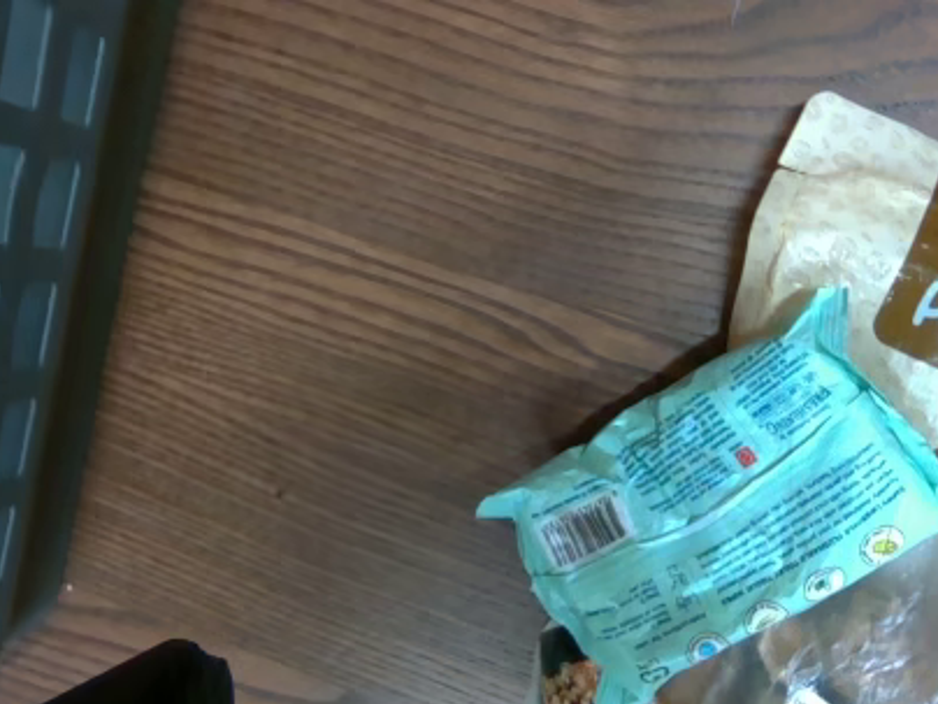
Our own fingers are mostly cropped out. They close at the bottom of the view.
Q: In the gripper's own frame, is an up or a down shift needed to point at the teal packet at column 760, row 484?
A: down
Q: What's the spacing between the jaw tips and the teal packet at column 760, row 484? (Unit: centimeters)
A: roughly 13.0 cm
